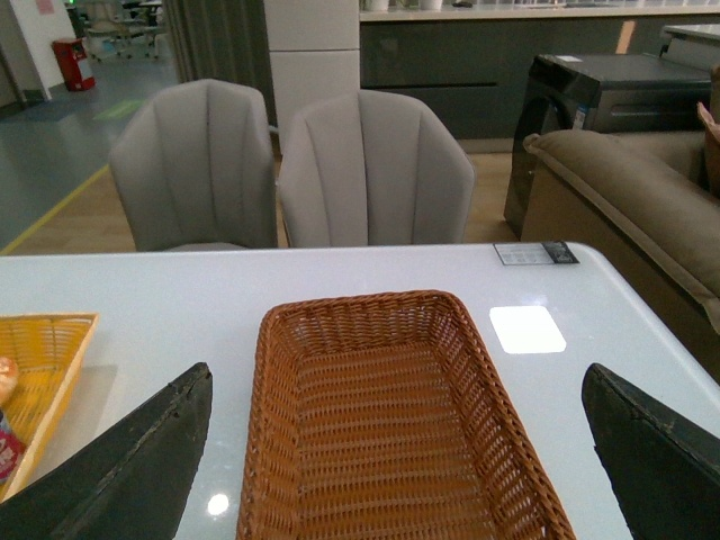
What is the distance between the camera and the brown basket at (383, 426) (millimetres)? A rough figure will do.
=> 478
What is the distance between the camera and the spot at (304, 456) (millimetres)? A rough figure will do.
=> 445
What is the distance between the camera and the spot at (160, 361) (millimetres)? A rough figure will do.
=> 561
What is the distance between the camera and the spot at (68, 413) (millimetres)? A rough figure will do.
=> 491
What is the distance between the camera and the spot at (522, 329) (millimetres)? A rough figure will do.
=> 623
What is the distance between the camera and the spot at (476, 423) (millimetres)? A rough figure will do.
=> 460
